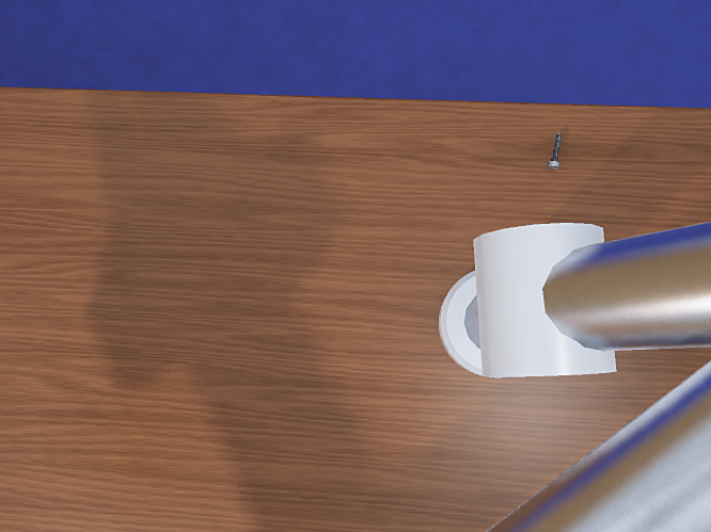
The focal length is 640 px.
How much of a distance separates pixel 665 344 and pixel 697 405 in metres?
0.063

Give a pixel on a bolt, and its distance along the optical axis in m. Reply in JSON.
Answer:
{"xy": [555, 152], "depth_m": 0.488}

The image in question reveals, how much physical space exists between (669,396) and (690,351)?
312mm

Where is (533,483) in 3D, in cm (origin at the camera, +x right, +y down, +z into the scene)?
(12.9, 15.8, 46.2)

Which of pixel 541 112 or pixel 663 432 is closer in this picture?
pixel 663 432

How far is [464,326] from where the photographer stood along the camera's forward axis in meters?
0.447

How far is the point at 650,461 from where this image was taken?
0.183 meters

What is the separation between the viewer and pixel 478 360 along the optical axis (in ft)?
1.455

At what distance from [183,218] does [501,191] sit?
249mm

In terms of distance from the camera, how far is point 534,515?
20.0cm

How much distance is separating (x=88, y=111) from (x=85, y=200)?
0.075m

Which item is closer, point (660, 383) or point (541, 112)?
point (660, 383)

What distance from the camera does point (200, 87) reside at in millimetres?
1402

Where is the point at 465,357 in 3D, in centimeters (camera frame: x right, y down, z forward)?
(7.7, 6.4, 44.4)

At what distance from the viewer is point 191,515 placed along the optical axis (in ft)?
1.569

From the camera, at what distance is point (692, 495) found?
0.174 metres

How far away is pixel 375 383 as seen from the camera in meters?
0.481
